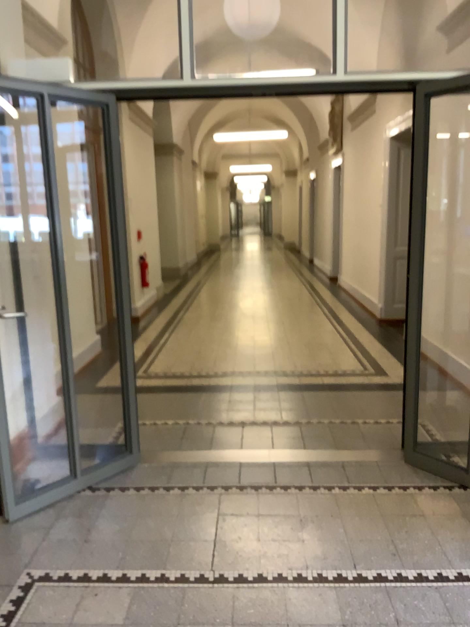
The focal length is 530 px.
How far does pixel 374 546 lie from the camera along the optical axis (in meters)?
2.35

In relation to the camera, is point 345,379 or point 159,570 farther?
point 345,379

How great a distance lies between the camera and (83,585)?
2.16 metres

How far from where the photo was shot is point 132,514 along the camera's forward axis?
8.71 feet

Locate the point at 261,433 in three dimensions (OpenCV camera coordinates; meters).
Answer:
(0.19, 0.87, 3.61)

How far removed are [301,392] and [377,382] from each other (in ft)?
2.27

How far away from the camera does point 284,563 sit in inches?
88.8

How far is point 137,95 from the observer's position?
289cm

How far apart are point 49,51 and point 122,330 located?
271cm

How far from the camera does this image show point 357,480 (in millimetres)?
2934

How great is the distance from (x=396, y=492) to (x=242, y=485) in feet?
2.72

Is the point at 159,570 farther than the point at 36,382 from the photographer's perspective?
No

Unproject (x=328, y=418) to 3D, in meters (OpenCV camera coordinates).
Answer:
(0.69, 0.82, 3.83)

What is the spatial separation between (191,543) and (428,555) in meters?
1.05

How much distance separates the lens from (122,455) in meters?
3.15

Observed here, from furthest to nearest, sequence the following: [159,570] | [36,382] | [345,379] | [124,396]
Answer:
1. [345,379]
2. [36,382]
3. [124,396]
4. [159,570]

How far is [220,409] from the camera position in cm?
409

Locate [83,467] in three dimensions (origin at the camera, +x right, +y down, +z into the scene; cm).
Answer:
(-85, 91, 295)

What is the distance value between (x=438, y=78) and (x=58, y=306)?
94.5 inches

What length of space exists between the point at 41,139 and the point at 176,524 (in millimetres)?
2081

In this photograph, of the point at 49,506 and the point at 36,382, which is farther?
the point at 36,382

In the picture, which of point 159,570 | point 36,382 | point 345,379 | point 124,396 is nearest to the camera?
point 159,570

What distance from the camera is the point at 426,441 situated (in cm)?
337
